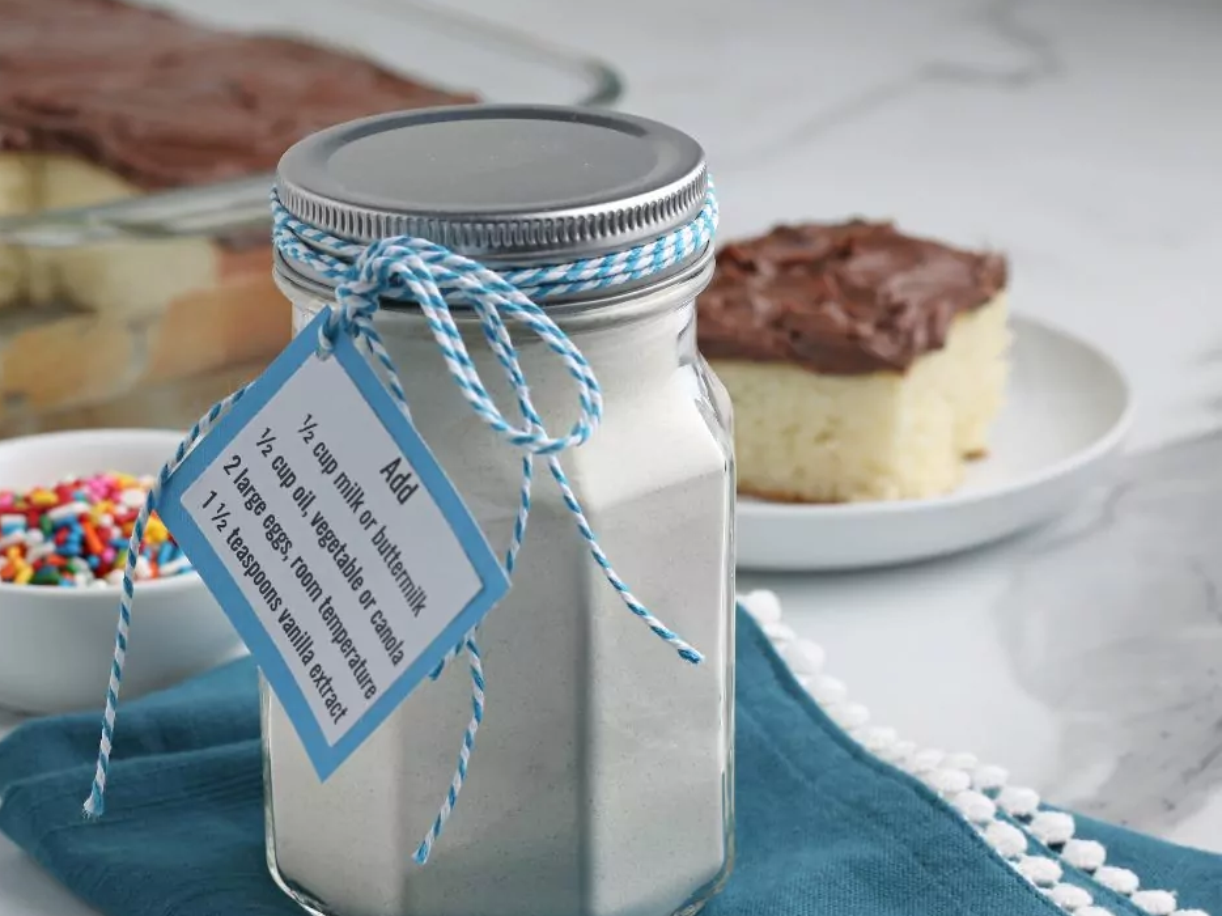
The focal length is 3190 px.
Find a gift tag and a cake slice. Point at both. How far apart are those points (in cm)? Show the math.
Gift tag: pixel (330, 543), depth ≈ 51.5 cm
Cake slice: pixel (855, 359), depth ≈ 69.9 cm
Gap in the image plane ≈ 11.4 cm
Depth gap = 69.9 - 51.5 = 18.4 cm
Total distance = √(gap in the image plane² + depth gap²) = √(11.4² + 18.4²) = 21.6 cm
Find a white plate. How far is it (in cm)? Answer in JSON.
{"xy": [995, 490], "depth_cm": 69.9}
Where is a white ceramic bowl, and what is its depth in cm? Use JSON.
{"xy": [43, 618], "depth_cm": 63.0}
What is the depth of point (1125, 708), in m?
0.655
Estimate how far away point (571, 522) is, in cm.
52.2
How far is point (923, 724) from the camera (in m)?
0.649
